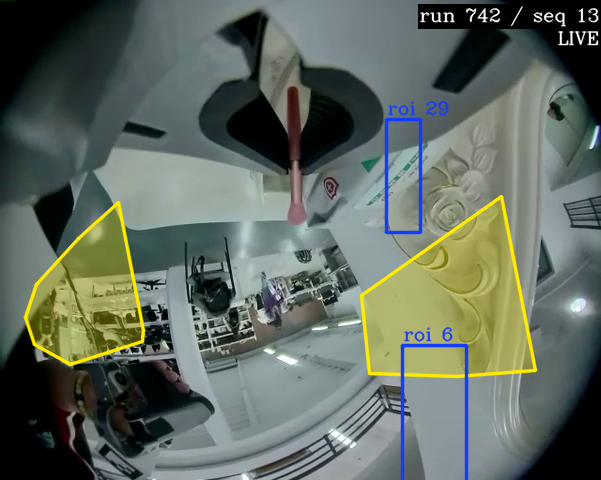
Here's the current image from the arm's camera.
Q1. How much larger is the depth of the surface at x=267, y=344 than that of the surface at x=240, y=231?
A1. 2.35 m

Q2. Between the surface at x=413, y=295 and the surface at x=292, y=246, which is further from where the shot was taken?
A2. The surface at x=292, y=246

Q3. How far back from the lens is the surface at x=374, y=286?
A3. 0.27 m

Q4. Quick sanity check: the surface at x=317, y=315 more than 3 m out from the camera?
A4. Yes

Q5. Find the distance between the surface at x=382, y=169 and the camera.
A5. 0.09 m

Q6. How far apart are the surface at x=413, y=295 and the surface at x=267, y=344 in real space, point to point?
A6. 5.14 m

